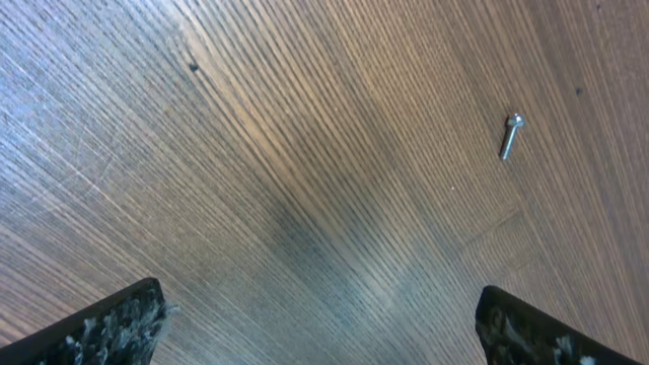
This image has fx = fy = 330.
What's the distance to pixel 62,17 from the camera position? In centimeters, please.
11.2 centimeters
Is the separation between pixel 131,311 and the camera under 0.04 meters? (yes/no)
no
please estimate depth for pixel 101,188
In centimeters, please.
13.0 centimeters
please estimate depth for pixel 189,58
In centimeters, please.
12.4 centimeters
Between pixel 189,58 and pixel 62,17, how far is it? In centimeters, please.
4.2 centimeters
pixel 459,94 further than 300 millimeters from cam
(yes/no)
no
